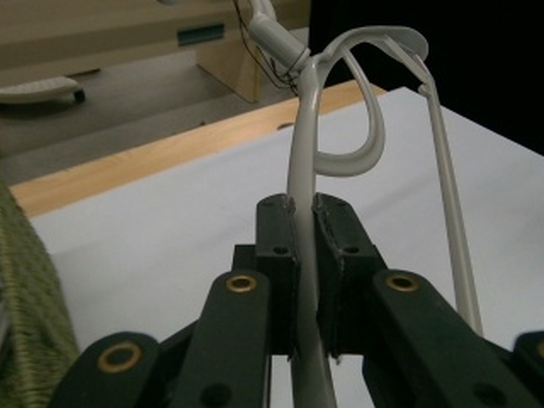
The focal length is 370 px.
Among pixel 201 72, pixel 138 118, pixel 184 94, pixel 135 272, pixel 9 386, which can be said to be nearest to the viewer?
pixel 9 386

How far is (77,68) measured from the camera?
4.284ft

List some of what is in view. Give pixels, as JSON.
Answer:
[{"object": "grey hanger", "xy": [303, 170]}]

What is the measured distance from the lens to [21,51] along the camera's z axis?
3.832 feet

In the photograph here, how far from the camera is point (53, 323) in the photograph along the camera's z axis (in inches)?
9.36

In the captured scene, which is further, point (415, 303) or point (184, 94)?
point (184, 94)

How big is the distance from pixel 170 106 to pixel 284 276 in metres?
1.824

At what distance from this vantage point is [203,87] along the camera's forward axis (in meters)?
1.920

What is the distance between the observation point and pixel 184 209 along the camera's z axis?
0.409 m

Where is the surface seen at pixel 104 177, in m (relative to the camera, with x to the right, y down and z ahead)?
(-0.215, -0.034, 0.466)

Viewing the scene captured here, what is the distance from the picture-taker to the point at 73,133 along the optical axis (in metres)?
1.543

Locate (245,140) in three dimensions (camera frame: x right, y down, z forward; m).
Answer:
(-0.039, -0.095, 0.546)

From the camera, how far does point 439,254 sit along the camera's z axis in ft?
1.271

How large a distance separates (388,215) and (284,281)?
37.6 cm

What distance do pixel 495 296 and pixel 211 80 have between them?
1.885 metres

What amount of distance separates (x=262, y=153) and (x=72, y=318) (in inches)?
11.68

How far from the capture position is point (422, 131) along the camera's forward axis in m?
0.567

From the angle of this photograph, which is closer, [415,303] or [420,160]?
[415,303]
